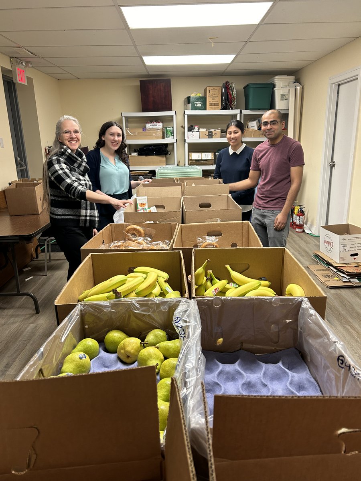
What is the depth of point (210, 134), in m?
5.910
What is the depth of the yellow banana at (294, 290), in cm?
135.2
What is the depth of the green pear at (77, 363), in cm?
100.2
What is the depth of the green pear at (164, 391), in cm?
89.9
